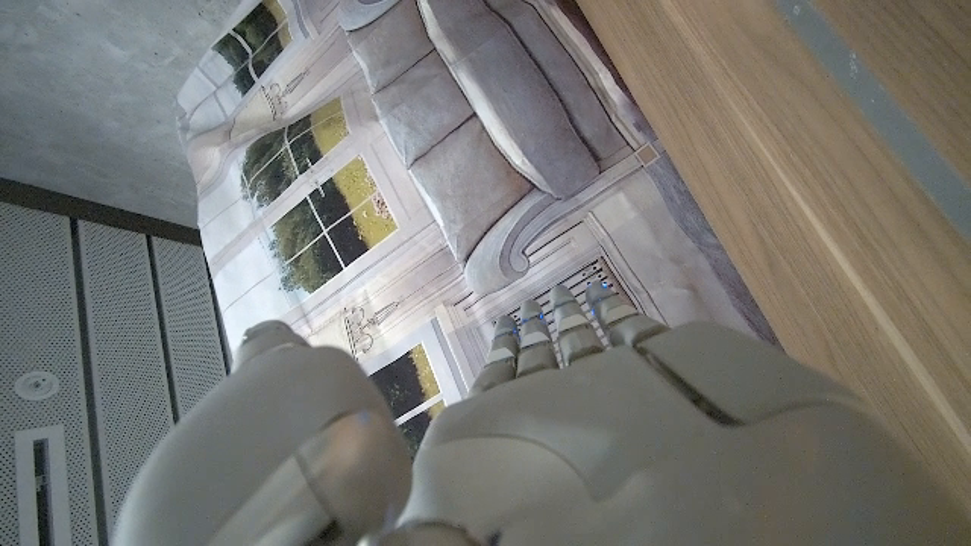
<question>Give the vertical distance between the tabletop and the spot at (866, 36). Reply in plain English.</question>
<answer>Its height is 0 mm.</answer>
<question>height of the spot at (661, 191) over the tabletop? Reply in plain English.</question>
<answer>It's 28 mm up.</answer>
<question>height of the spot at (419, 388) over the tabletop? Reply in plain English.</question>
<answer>Its height is 470 mm.</answer>
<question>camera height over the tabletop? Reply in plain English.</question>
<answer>It's 204 mm up.</answer>
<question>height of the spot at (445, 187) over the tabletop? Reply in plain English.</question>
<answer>It's 315 mm up.</answer>
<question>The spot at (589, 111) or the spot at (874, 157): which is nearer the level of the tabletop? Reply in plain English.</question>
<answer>The spot at (874, 157) is lower.</answer>
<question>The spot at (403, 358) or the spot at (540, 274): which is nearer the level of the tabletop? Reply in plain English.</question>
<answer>It's the spot at (540, 274).</answer>
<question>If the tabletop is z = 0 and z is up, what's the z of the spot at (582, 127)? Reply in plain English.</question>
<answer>Its height is 80 mm.</answer>
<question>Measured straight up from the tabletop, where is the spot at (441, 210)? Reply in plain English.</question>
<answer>Its height is 336 mm.</answer>
